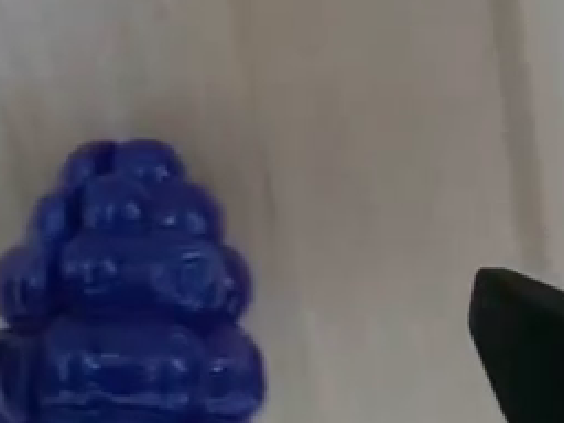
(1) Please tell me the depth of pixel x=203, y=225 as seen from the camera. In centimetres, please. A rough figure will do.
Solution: 11 cm.
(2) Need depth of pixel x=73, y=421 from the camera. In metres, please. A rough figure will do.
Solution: 0.10 m.
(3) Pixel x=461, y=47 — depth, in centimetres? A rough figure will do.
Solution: 14 cm.
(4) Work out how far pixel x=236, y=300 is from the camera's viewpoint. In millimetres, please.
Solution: 113 mm.
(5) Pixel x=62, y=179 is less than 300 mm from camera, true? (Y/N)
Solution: Y.
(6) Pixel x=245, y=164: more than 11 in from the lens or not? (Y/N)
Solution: N.
